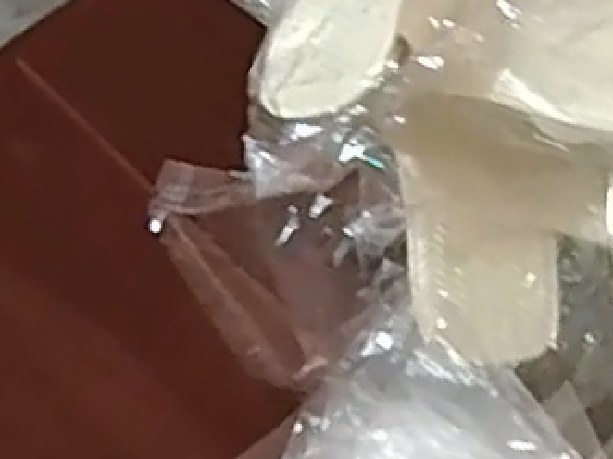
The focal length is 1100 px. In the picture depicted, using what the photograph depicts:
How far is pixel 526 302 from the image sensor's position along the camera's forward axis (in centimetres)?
63.2

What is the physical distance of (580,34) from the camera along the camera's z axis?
0.56 meters

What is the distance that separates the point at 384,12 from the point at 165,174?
0.20 metres

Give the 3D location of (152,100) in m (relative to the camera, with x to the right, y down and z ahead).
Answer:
(-0.113, -0.096, 0.829)

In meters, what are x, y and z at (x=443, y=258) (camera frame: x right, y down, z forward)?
(0.081, 0.017, 0.648)

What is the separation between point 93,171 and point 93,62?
8.0 cm

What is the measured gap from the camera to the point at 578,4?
567mm

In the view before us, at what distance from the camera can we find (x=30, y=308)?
77.2 centimetres

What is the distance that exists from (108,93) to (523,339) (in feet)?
1.22

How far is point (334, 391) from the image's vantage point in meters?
0.63

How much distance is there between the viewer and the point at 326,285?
681 millimetres

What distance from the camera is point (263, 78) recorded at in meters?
0.59

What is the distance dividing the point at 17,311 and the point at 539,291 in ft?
1.18

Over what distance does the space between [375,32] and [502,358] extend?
0.20m

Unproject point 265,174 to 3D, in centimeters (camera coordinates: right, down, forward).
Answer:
(-2.1, -2.9, 58.3)

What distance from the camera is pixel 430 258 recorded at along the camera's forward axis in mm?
649

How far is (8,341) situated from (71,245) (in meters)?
0.08

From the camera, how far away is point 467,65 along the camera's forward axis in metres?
0.58
